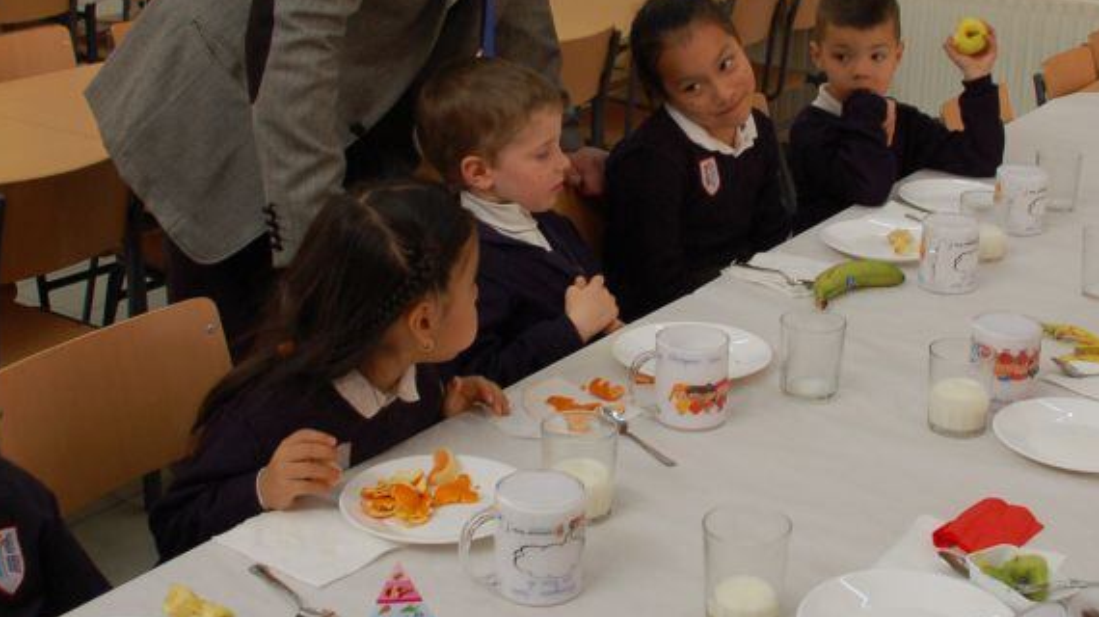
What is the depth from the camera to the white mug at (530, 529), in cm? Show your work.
Edges: (524, 469), (524, 606)
Physical size across the view ≈ 13.1 cm
Size in the image = 606 − 469 = 137 px
Focal length ≈ 1470 px
Depth = focal length × physical size / size in the image = 1470 × 13.1 / 137 = 140.6 cm
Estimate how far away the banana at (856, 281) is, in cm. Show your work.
Edges: (811, 294), (902, 268)
Physical size across the view ≈ 15.0 cm
Size in the image = √((902 − 811)² + (294 − 268)²) = 95 px
Depth = focal length × physical size / size in the image = 1470 × 15.0 / 95 = 232.1 cm
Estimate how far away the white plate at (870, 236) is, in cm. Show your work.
Edges: (819, 230), (921, 242)
Physical size across the view ≈ 18.3 cm
Size in the image = √((921 − 819)² + (242 − 230)²) = 103 px
Depth = focal length × physical size / size in the image = 1470 × 18.3 / 103 = 261.2 cm
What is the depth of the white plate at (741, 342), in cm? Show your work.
Edges: (608, 343), (774, 353)
Physical size across the view ≈ 23.3 cm
Size in the image = √((774 − 608)² + (353 − 343)²) = 166 px
Depth = focal length × physical size / size in the image = 1470 × 23.3 / 166 = 206.3 cm
